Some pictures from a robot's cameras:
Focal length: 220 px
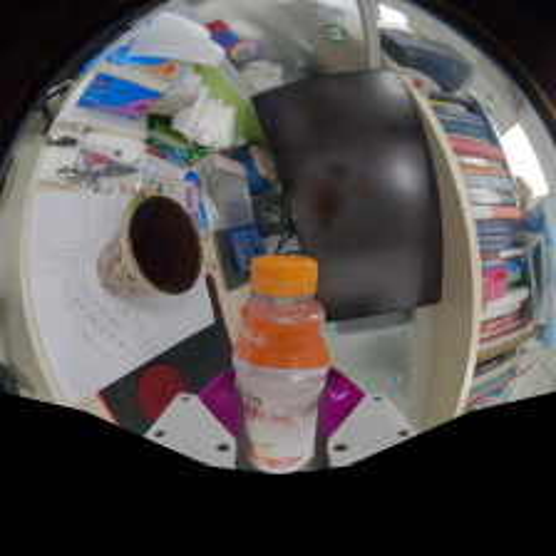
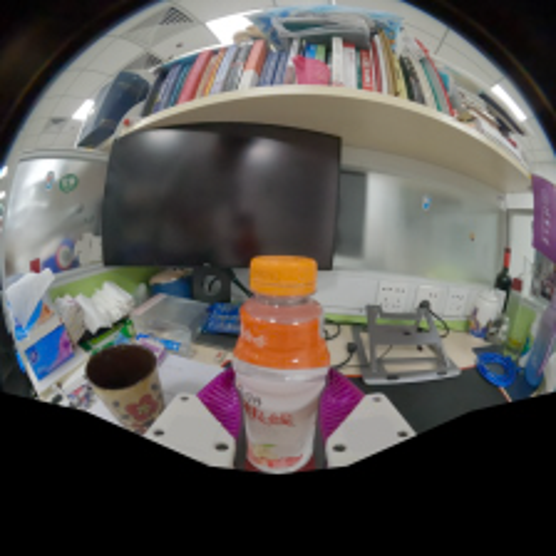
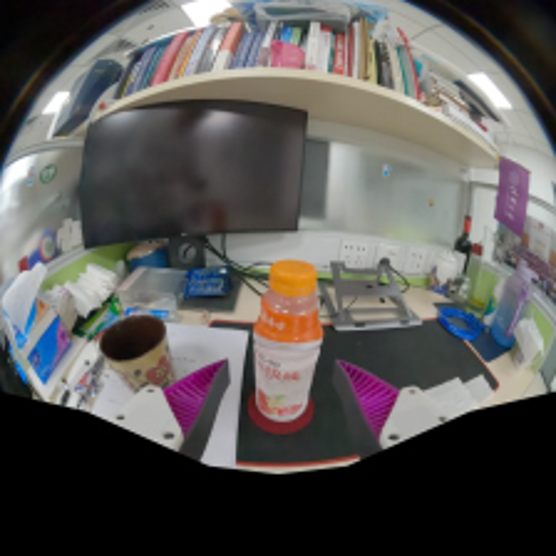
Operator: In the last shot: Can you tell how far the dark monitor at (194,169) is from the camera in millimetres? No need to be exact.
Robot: about 406 mm
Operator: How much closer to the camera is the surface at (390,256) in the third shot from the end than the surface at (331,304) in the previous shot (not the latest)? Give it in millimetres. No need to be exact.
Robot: 126 mm
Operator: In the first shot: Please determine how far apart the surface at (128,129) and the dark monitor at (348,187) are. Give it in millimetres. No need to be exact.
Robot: about 406 mm
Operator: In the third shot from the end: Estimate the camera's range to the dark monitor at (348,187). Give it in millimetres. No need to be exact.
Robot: about 386 mm
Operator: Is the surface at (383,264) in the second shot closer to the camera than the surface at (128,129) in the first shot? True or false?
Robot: false
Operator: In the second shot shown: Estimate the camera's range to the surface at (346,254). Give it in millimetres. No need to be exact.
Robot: about 558 mm
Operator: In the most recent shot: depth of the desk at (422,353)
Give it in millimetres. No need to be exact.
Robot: about 339 mm
